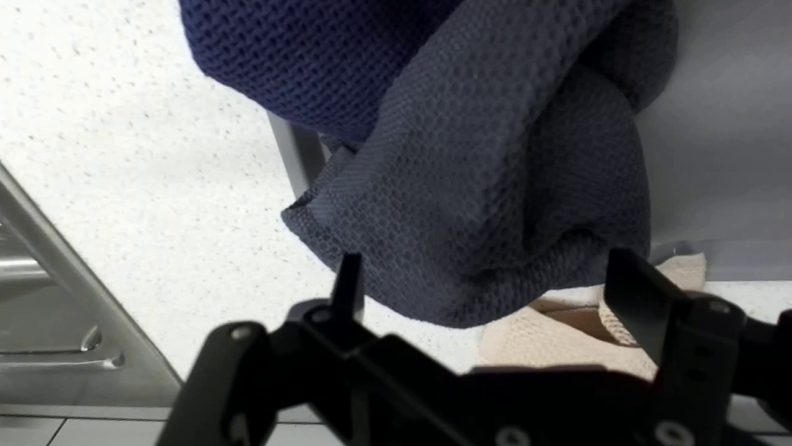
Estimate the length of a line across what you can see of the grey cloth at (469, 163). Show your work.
Real size ≈ 15.5 cm
Edge pixels: (328, 163), (643, 163)
Apparent size = 643 - 328 = 315 px
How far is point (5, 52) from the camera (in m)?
0.26
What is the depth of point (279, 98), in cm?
18.8
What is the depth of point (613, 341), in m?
0.31
